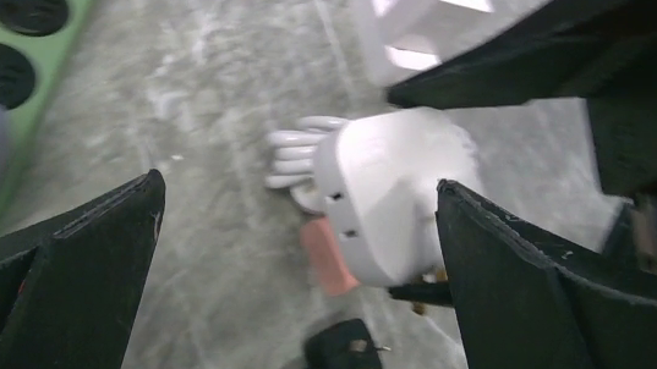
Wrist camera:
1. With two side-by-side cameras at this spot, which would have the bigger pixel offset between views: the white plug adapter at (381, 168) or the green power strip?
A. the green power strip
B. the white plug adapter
B. the white plug adapter
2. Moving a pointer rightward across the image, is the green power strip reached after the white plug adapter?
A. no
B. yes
A. no
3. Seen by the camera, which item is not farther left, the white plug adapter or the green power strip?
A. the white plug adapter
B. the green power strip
A. the white plug adapter
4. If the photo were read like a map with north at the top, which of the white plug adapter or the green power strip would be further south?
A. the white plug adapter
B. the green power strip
A. the white plug adapter
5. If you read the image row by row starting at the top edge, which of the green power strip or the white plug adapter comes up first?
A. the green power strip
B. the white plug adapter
A. the green power strip
